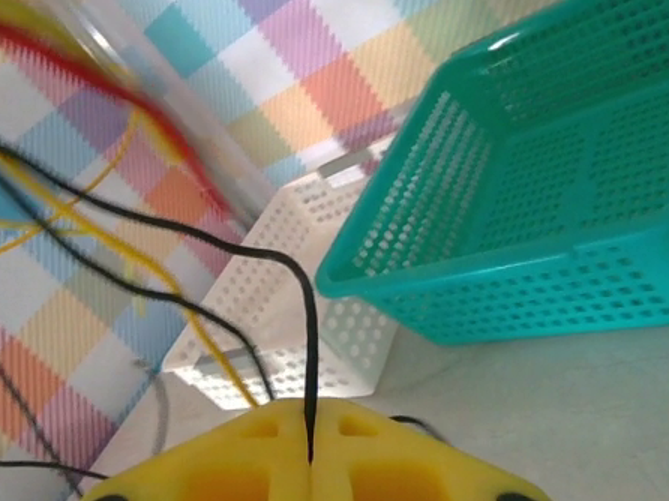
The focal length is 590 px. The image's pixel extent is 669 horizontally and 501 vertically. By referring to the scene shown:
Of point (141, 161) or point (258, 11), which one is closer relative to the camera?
point (258, 11)

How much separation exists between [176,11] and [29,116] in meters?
0.244

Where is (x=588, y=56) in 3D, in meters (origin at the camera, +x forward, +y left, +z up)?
(0.552, -0.238, 0.182)

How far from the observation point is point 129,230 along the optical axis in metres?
0.835

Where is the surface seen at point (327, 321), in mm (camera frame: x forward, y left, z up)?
(441, 5, -52)

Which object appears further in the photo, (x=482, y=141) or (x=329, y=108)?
(x=329, y=108)

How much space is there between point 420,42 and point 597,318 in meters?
0.390

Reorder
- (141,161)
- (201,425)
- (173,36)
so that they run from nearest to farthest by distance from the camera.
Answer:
1. (201,425)
2. (173,36)
3. (141,161)

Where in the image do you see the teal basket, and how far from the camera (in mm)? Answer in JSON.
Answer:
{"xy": [548, 192], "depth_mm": 518}

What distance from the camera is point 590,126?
55.1cm

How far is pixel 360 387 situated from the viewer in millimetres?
465

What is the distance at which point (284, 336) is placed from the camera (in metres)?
0.621

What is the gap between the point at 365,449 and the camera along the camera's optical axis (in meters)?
0.076

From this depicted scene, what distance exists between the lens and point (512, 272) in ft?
1.055

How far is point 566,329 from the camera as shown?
15.10 inches

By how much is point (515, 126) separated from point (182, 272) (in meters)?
0.523

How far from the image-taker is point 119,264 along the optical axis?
0.816 m

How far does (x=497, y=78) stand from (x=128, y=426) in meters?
0.575
